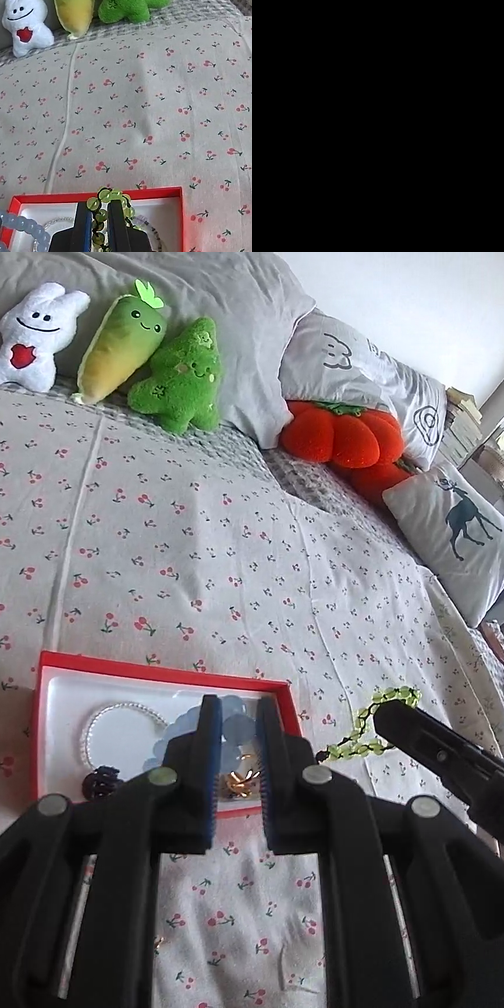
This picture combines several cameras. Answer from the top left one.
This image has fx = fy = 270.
Please compute the straight-line distance between the red box located at (178, 220) and the point at (130, 27). -> About 43.7 cm.
what is the distance from camera to the point at (36, 103) minus the distance to the red box located at (178, 220) -> About 21.5 cm.
Is the point at (193, 1) nearer than 140 cm to the camera or not? Reply YES or NO. -> YES.
Kindly provide the distance between the point at (216, 18) and the point at (36, 103). -> About 37.9 cm.
